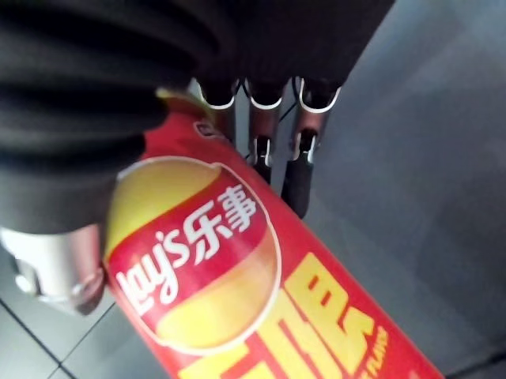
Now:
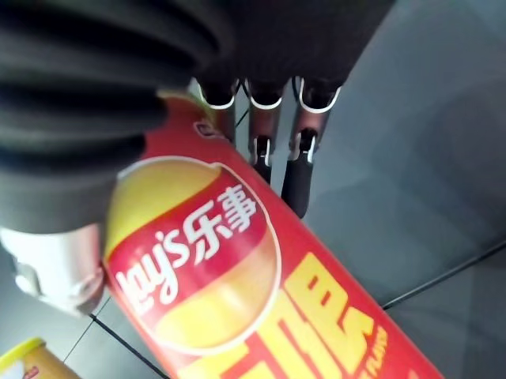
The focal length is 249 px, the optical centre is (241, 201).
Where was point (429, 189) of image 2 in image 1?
[462, 262]
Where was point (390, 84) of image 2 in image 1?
[419, 136]
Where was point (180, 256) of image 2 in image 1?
moved
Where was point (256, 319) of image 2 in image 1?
moved
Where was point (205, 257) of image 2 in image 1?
moved
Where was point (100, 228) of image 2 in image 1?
on the gripper
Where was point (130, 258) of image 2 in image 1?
moved
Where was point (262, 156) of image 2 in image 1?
on the gripper
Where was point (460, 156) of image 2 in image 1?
[501, 227]
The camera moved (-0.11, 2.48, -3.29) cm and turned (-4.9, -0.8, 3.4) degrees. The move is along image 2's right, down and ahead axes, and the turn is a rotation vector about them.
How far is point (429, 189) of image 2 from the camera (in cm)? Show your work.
Match in image 1: (462, 262)
Lens distortion: small
Without the rotation = (462, 262) rotated by (4.9, 0.8, -3.4) degrees = (468, 227)
Shift in x = 468 - 429 = 39 px
Pixels from centre = 468 - 241 = 227 px
Depth = (focal length * move right - pixels from centre * move ahead) / shift = (249 * (-0.11) - 227 * (-3.29)) / 39 = (-27.39 - (-746.83)) / 39 = 719.44 / 39 = 18.4 cm
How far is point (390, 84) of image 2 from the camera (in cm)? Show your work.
Match in image 1: (419, 136)
Lens distortion: small
Without the rotation = (419, 136) rotated by (4.9, 0.8, -3.4) degrees = (425, 101)
Shift in x = 425 - 390 = 35 px
Pixels from centre = 425 - 241 = 184 px
Depth = (focal length * move right - pixels from centre * move ahead) / shift = (249 * (-0.11) - 184 * (-3.29)) / 35 = (-27.39 - (-605.36)) / 35 = 577.97 / 35 = 16.5 cm
